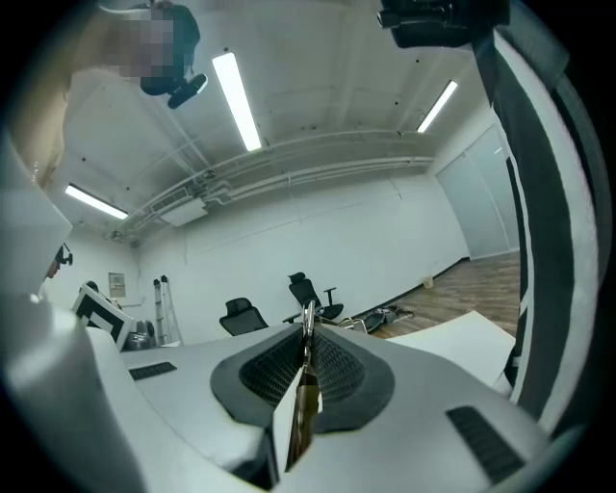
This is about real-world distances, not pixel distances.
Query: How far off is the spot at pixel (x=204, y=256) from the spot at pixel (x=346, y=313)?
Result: 2.87m
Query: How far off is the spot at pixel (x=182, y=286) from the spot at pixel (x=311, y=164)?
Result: 3.62m
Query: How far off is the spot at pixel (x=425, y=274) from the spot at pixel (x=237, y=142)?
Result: 4.47m
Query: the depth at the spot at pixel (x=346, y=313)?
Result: 2.39m
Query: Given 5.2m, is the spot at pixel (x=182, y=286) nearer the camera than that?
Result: yes
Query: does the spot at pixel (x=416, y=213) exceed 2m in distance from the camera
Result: yes
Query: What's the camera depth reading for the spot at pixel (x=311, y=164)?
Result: 2.72m
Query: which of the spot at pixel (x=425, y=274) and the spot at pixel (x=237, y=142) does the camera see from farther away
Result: the spot at pixel (x=425, y=274)
